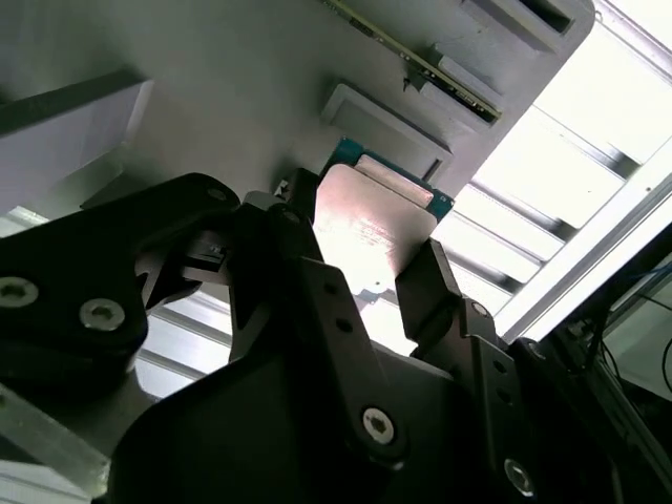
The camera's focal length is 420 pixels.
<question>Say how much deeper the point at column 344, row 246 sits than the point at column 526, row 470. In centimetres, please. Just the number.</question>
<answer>8.1</answer>
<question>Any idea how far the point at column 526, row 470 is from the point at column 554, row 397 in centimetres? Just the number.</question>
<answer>3.1</answer>
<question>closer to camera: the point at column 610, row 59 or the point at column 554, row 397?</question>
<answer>point at column 554, row 397</answer>
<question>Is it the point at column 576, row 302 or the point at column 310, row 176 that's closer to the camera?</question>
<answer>point at column 310, row 176</answer>
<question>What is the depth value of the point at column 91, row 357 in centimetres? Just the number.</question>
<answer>6.1</answer>
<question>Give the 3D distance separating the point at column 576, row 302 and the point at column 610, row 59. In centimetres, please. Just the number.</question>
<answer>12.9</answer>
